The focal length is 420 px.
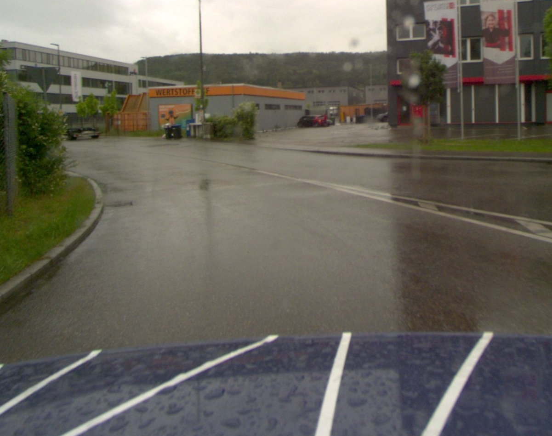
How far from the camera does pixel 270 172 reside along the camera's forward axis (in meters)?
13.1

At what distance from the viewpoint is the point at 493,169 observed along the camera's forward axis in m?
10.7

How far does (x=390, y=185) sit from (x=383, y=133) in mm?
17738

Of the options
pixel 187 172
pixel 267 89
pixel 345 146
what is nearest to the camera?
pixel 187 172

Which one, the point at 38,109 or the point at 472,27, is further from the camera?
the point at 472,27

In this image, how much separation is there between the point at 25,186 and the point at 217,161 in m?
7.86

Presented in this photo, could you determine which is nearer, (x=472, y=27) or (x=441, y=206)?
(x=441, y=206)

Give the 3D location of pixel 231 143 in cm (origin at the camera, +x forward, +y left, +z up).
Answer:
(2638, 254, 468)

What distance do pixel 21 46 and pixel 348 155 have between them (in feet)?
249

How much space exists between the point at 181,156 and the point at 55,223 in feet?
41.2

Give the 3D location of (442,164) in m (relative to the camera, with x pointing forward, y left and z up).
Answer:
(12.21, -5.17, 1.56)

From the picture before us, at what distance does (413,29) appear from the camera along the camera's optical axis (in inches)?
1087

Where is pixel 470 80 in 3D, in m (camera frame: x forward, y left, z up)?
(25.82, -13.45, 9.22)

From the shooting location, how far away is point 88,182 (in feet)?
42.9

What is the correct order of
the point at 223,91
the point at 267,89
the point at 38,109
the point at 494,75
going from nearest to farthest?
the point at 38,109 < the point at 494,75 < the point at 223,91 < the point at 267,89

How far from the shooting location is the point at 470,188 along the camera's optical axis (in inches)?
342

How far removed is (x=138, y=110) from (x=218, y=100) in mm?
19805

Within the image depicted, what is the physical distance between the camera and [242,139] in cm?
2755

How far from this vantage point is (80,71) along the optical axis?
7342cm

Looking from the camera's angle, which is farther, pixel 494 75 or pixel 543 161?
pixel 494 75

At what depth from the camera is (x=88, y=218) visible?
825 cm

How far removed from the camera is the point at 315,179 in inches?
439

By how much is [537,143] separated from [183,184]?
13.7 meters
